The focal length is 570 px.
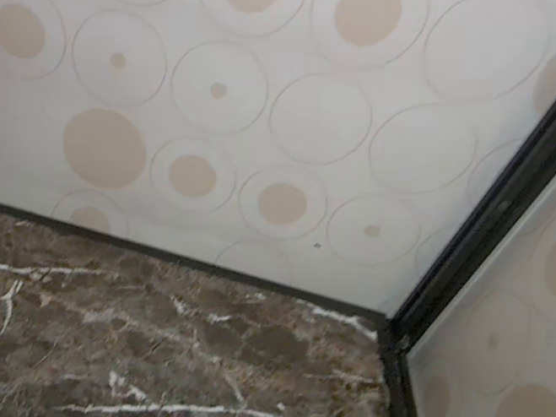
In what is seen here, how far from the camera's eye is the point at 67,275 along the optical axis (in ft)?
2.020

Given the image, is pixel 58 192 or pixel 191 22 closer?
pixel 191 22

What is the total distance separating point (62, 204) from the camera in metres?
0.694

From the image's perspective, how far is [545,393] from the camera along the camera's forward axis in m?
0.569

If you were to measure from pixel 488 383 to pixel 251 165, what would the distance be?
12.70 inches

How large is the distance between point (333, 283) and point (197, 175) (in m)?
0.228

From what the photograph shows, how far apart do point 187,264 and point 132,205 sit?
0.098 m

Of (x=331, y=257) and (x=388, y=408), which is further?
(x=331, y=257)

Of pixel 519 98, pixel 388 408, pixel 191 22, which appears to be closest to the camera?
pixel 191 22

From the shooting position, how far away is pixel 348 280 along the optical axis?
766mm

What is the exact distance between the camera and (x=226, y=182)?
680 mm

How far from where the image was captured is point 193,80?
0.603 m

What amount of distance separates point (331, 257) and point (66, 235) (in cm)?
33.2

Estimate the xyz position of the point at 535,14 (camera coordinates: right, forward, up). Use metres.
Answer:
(0.213, 0.575, 0.158)

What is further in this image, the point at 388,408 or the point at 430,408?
the point at 430,408

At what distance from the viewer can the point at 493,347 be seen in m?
0.654

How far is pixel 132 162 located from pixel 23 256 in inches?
6.53

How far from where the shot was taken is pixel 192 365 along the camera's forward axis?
0.595 metres

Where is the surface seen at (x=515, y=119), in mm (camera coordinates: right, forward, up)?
(220, 635, 80)

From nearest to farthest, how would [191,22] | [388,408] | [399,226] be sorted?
[191,22] → [388,408] → [399,226]

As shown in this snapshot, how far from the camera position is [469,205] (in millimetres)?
698

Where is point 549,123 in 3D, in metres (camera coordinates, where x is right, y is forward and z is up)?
(0.244, 0.621, 0.074)

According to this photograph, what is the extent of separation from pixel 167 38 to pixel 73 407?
0.357 m
